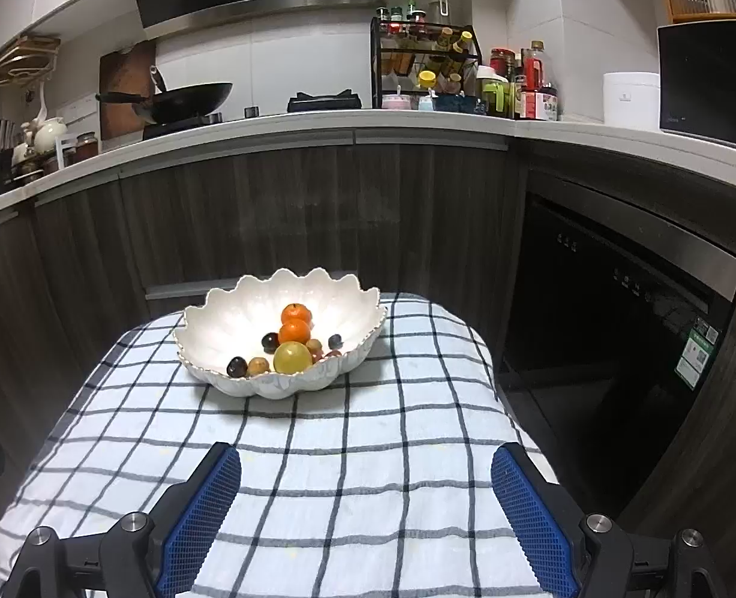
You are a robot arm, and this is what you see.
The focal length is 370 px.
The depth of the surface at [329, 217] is 83.1 centimeters.
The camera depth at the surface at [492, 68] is 93.9 centimeters.
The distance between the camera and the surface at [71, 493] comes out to 25.1 centimeters.
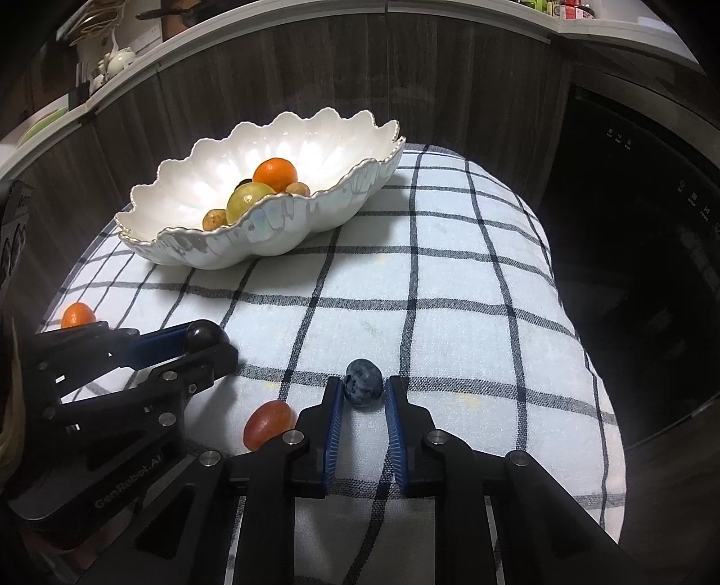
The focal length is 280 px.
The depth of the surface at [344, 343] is 15.2 centimeters.
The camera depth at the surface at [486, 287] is 16.7 centimeters.
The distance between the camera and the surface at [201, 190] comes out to 27.3 centimeters.
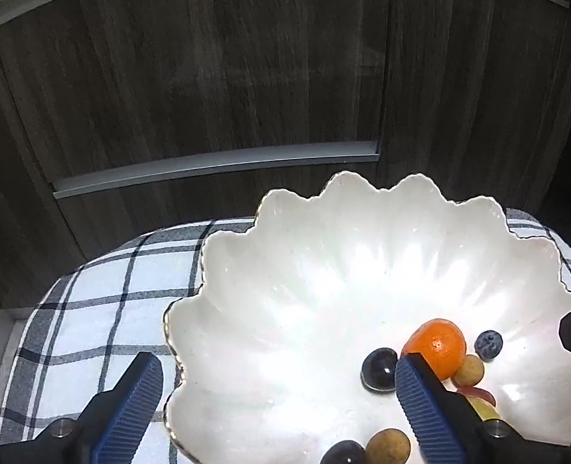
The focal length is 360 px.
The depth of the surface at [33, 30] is 35.3 centimeters.
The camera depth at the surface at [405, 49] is 45.5 centimeters.
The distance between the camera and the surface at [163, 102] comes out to 47.8 centimeters.
